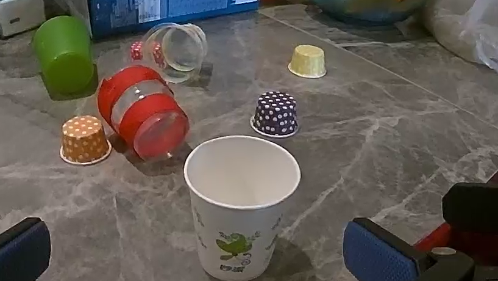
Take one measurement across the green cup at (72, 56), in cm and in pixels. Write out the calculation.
Physical size: about 6.4 cm
Edge pixels: (38, 63), (92, 52)
Apparent size = sqrt((92 - 38)^2 + (63 - 52)^2) = 55 px
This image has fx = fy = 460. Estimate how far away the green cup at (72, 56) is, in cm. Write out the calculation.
Distance from the camera = focal length * physical size / apparent size = 460 * 6.4 / 55 = 53.5 cm
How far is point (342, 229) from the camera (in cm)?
33.5
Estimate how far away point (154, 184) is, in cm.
38.2
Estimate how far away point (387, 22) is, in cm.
70.3
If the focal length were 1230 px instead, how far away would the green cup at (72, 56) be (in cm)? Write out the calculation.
Distance from the camera = focal length * physical size / apparent size = 1230 * 6.4 / 55 = 143.1 cm
